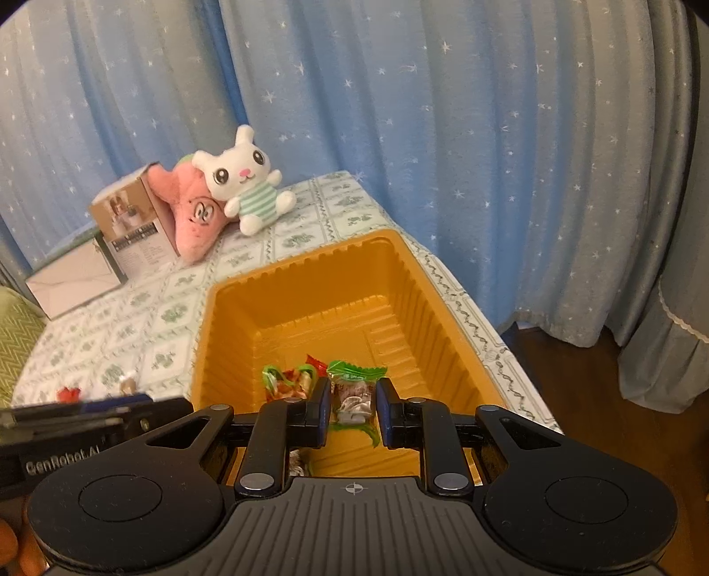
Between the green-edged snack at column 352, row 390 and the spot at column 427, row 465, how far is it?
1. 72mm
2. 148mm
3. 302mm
1.

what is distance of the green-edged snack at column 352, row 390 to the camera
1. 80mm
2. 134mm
2.

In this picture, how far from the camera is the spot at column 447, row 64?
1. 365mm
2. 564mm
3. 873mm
2.

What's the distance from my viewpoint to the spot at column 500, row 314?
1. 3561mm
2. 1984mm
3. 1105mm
3.

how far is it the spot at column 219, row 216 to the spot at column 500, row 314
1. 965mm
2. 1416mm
1.

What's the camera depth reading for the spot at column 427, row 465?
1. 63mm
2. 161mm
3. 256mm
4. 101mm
1.

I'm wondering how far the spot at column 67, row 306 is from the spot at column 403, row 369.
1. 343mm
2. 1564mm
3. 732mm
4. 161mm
3.

